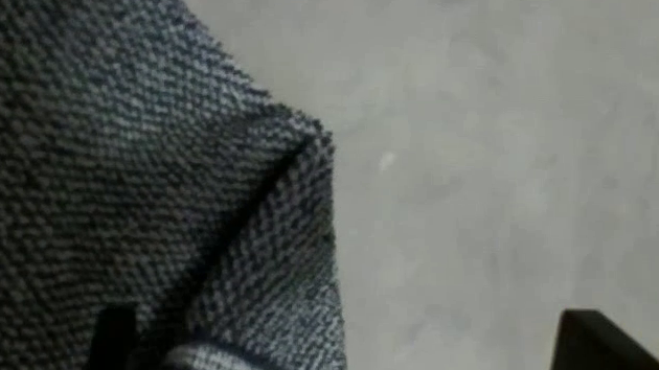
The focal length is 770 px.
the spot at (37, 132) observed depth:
16.4 centimeters.
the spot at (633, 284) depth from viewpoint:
40.7 centimeters.
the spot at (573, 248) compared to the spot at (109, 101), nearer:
The spot at (109, 101).
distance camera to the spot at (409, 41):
28.7 centimeters.
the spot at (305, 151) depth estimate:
21.7 centimeters.
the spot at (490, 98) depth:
32.0 centimeters.
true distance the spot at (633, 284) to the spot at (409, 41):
19.9 centimeters.
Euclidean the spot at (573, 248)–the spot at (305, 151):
19.4 centimeters.
